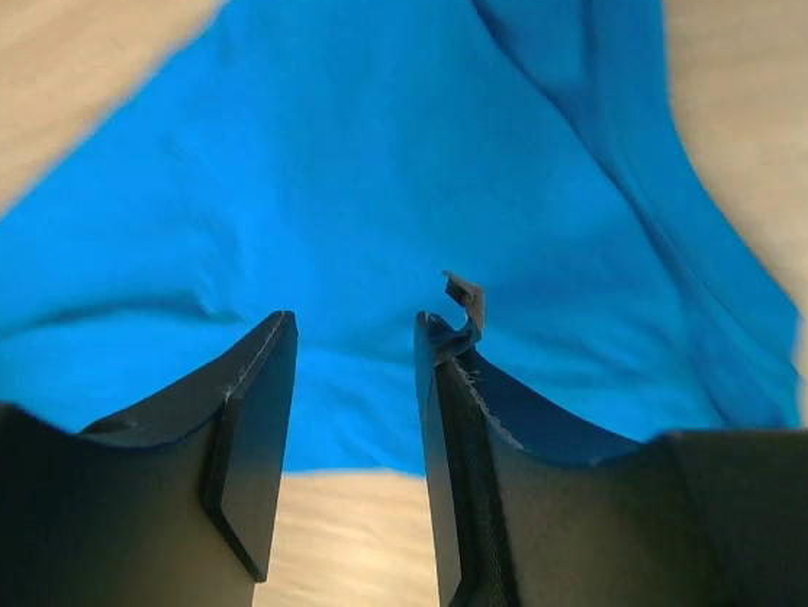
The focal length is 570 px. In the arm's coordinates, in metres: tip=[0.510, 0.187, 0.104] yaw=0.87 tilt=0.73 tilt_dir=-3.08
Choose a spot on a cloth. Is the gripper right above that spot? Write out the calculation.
Cloth: pixel (427, 92)
Where the gripper would land: (466, 241)
Gap right in the image ≈ -0.017 m
Gap up in the image ≈ 0.053 m
Image right, in the arm's axes = (cos(yaw), sin(yaw)) = (cos(0.87), sin(0.87)) = (0.645, 0.764)
Image up, in the arm's axes = (-sin(yaw), cos(yaw)) = (-0.764, 0.645)
Move = gap right × image right + gap up × image up = -0.017 × (0.645, 0.764) + 0.053 × (-0.764, 0.645) = (-0.051, 0.021) m
Target = tip + move = (0.510, 0.187) + (-0.051, 0.021) = (0.459, 0.208) m
Distance to move = √((-0.051)² + 0.021²) = 0.055 m
Lined up (within 0.02 m)? 0.055 ≥ 0.02, so no
